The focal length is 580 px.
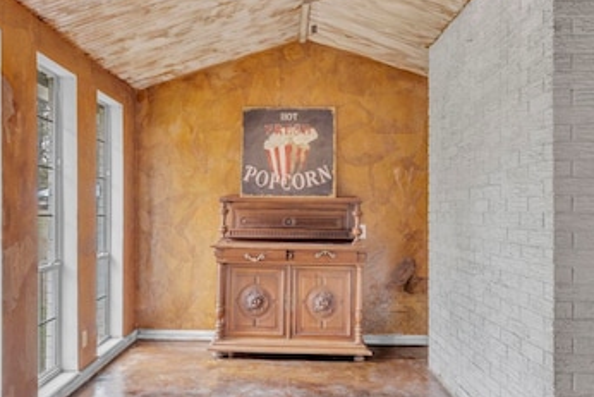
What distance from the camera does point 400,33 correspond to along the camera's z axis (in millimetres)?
5077

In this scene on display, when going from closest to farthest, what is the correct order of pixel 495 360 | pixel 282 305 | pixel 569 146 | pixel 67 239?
pixel 569 146
pixel 495 360
pixel 67 239
pixel 282 305

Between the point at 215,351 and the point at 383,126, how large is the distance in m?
2.82

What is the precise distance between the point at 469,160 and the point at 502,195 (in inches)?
26.6

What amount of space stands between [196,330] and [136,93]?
2585mm

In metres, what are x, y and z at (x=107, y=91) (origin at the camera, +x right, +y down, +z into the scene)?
(-1.72, -0.96, 5.21)

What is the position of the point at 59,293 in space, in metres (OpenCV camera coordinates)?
(-1.84, 0.73, 4.39)

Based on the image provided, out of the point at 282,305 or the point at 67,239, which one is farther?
the point at 282,305

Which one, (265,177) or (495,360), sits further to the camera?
(265,177)

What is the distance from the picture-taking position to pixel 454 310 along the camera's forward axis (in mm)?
4410

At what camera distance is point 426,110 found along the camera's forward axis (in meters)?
6.09

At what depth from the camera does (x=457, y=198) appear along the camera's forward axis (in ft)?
14.3

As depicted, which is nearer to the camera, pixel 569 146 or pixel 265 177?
pixel 569 146

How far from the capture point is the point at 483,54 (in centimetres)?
379

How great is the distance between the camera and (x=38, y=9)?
3.60 m

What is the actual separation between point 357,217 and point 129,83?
264cm

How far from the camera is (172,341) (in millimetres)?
6030

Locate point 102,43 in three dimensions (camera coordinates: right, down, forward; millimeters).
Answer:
(-1532, -1209, 4508)

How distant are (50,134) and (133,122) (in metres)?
1.72

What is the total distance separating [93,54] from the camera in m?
4.67

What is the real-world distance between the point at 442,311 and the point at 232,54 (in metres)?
3.20

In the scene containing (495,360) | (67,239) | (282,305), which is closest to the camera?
(495,360)

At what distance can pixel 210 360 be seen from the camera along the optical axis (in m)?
5.30
